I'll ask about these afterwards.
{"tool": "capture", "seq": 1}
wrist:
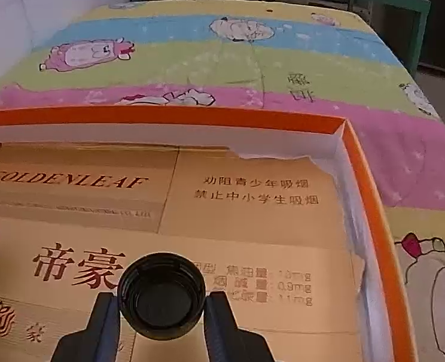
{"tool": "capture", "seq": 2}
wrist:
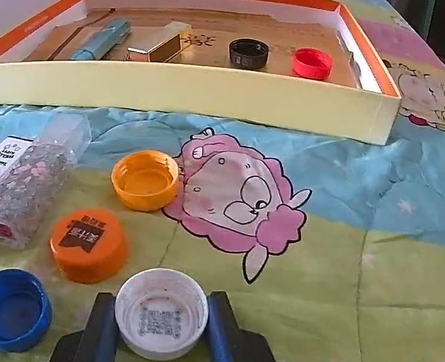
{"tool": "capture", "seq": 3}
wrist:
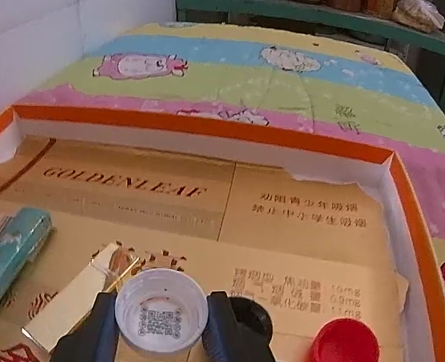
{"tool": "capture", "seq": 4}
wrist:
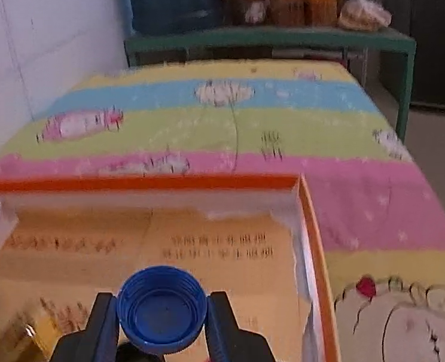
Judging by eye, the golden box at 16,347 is 154 mm from the camera.
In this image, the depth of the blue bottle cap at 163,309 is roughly 119 mm.
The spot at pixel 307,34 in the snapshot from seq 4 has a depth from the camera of 910 mm.
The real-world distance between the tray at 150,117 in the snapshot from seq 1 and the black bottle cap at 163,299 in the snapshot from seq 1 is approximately 153 mm.
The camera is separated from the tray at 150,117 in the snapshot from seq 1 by 244 mm.
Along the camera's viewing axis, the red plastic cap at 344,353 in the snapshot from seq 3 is 146 mm out.
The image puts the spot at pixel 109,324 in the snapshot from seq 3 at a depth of 98 mm.
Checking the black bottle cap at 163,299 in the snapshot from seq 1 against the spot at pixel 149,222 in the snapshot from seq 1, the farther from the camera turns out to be the spot at pixel 149,222 in the snapshot from seq 1.
